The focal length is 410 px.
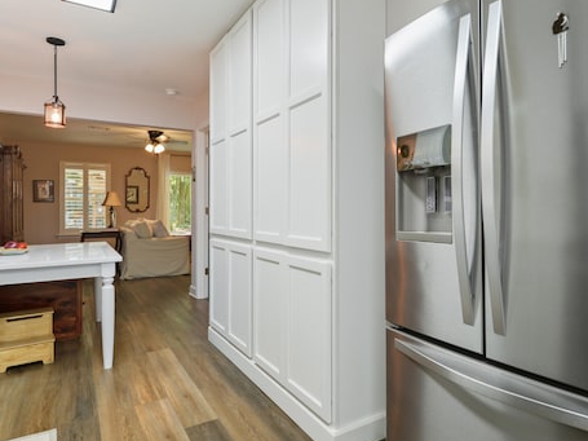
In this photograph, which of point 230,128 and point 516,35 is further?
point 230,128

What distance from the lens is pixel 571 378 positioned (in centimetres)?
96

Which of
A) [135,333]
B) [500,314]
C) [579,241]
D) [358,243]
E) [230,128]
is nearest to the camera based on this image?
[579,241]

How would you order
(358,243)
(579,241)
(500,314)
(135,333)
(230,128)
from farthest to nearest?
(135,333), (230,128), (358,243), (500,314), (579,241)

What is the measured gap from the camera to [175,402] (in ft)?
8.08

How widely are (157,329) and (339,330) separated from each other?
2.58 m

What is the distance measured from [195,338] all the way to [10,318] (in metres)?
1.35

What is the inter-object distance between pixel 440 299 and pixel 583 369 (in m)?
0.45

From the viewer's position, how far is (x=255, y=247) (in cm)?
270

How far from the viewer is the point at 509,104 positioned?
3.52 feet

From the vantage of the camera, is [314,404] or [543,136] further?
[314,404]

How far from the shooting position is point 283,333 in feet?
7.66

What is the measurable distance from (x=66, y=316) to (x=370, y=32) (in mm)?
3352

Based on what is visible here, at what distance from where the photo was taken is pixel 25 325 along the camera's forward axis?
10.3 feet

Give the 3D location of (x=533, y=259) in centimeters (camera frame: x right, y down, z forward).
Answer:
(63, 10, 102)

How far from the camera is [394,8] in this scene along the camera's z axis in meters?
1.98

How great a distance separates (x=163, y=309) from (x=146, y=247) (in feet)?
7.40

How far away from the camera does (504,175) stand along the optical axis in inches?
42.7

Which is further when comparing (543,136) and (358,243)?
(358,243)

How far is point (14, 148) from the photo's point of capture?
22.2 ft

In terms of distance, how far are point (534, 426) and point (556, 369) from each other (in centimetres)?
17

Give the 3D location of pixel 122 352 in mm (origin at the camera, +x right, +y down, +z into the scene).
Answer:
(-1350, 1038, 3347)

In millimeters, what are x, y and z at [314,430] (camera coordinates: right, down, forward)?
(106, 1020, 2015)
